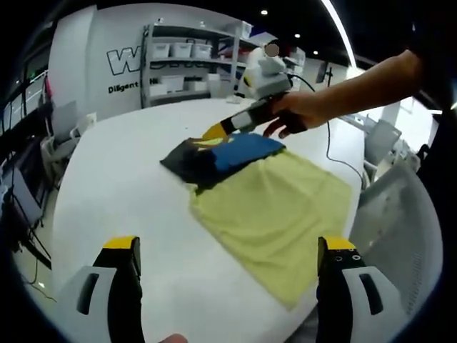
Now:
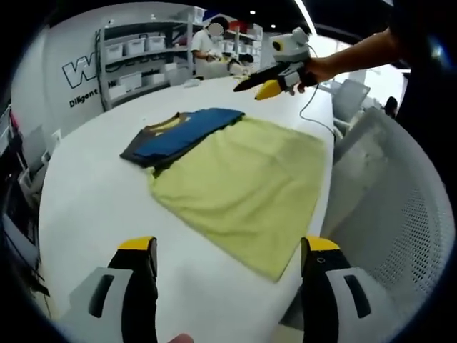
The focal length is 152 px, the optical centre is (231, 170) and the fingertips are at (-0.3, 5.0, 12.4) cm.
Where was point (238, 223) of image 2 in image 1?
[270, 255]
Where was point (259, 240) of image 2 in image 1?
[284, 273]
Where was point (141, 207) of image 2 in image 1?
[179, 222]
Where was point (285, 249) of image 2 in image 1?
[302, 283]
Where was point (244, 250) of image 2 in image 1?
[270, 280]
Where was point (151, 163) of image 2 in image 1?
[194, 179]
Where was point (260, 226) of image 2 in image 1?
[287, 260]
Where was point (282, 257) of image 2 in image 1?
[298, 290]
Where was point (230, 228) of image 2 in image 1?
[262, 259]
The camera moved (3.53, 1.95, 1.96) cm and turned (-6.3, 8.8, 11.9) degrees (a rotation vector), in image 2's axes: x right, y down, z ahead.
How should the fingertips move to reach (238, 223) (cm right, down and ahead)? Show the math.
Same point in image 1: (270, 255)
Lens distortion: too large to triangulate
Depth by eye ≈ 17.9 cm
Right of the camera ≈ 0.9 cm
Down from the camera ≈ 6.4 cm
Offset = (right, down, depth) − fingertips = (0.9, 6.4, 17.9) − (-0.3, 5.0, 12.4) = (1.2, 1.4, 5.5) cm
If I closed now, would that point be between the fingertips? no
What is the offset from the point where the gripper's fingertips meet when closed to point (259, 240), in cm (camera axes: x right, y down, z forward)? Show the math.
Same point in image 1: (284, 273)
Lens distortion: too large to triangulate
Depth by eye ≈ 16.2 cm
Right of the camera ≈ 3.3 cm
Down from the camera ≈ 8.1 cm
Offset = (right, down, depth) − fingertips = (3.3, 8.1, 16.2) − (-0.3, 5.0, 12.4) = (3.6, 3.1, 3.8) cm
If I closed now, would that point be between the fingertips? no
